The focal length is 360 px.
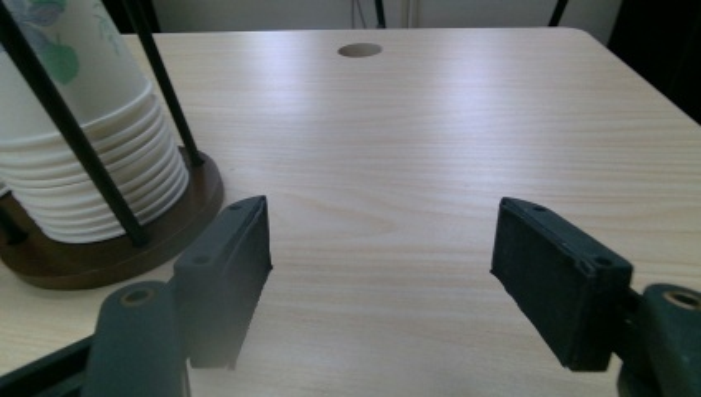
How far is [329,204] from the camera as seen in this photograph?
7.70 inches

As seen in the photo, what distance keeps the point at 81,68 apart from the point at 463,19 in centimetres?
139.9

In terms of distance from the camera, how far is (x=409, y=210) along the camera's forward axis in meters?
0.188

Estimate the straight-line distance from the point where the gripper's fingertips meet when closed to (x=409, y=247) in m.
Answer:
0.060

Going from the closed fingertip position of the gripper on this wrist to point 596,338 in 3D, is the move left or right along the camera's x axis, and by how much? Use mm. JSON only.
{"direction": "right", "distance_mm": 38}

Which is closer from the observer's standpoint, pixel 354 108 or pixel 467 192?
pixel 467 192

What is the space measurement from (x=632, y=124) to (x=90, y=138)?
0.314 m

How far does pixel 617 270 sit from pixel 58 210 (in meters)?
0.195

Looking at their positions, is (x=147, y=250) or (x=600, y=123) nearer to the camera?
(x=147, y=250)

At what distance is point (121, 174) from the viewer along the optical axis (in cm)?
15.7

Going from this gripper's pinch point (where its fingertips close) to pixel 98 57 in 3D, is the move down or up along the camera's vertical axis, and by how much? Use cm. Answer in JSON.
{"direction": "up", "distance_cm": 6.2}

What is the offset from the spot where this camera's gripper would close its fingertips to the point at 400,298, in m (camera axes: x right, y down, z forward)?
(0.012, 0.034, 0.033)

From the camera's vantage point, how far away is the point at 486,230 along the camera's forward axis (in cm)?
17.1

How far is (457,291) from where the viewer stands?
0.480 ft

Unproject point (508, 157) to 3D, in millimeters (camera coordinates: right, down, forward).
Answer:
(97, -25, 220)

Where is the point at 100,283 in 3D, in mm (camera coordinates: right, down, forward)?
(-110, 38, 157)

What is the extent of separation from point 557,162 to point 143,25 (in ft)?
0.762

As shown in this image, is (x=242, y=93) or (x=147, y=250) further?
(x=242, y=93)

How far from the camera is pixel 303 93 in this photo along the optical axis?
314 millimetres

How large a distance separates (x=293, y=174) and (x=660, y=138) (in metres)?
0.234

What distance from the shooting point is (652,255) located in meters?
0.154

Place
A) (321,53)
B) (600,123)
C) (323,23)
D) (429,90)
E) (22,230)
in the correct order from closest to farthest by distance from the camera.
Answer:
(22,230)
(600,123)
(429,90)
(321,53)
(323,23)

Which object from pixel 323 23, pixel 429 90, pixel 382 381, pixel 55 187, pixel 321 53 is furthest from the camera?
pixel 323 23

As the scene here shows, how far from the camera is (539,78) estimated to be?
0.312 meters

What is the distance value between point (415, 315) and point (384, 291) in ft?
0.053

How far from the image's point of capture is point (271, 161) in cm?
23.3

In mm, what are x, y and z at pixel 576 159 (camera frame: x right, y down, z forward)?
(136, -23, 215)
